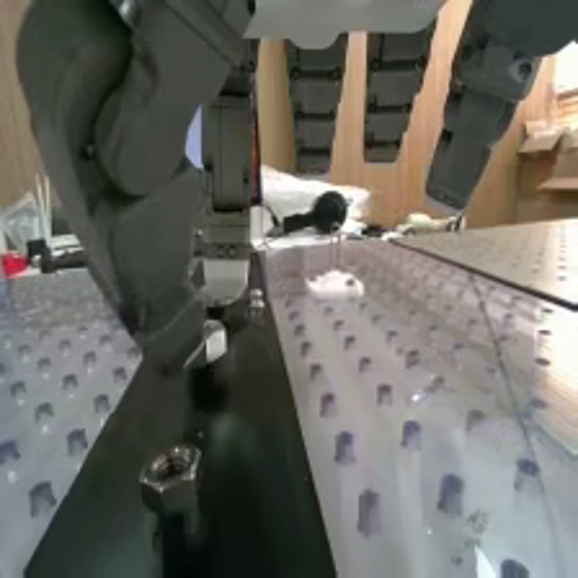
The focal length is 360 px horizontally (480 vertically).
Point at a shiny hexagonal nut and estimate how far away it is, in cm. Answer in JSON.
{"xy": [169, 483], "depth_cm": 7.6}
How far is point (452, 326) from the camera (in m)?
0.204
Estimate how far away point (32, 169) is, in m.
2.479
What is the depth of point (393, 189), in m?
2.794
